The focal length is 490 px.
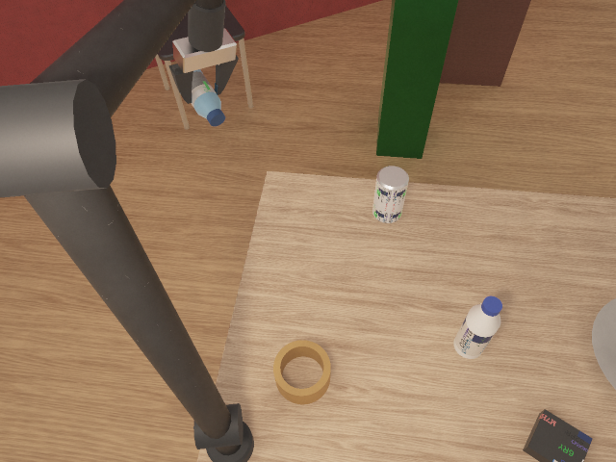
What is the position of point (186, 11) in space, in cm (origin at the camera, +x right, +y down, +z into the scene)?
(-11.6, -21.0, 46.8)

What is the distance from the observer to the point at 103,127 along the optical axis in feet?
0.903

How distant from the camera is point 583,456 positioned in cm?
77.6

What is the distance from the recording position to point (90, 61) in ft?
0.981

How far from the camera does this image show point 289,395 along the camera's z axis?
2.741ft

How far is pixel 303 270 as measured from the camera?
1024 millimetres

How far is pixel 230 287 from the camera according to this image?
2.094m

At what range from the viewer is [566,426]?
803mm

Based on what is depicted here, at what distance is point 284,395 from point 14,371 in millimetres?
1534

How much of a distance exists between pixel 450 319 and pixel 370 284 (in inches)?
6.71

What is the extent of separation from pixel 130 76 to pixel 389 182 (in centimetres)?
72.8

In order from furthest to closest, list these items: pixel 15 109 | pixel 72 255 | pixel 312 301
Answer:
pixel 312 301 > pixel 72 255 > pixel 15 109

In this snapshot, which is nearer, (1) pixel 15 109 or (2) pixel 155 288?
(1) pixel 15 109

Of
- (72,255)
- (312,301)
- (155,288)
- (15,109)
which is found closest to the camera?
(15,109)

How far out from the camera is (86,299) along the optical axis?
6.807ft

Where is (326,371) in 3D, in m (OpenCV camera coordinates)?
(0.032, 0.242, 0.847)

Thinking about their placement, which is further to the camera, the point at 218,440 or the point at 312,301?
the point at 312,301

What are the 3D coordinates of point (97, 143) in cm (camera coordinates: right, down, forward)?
(-11.4, -4.7, 26.4)

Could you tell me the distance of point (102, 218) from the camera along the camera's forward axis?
0.299m

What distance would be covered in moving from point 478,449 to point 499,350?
185mm

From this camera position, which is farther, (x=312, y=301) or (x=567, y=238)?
(x=567, y=238)

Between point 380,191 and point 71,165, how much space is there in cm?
82.0
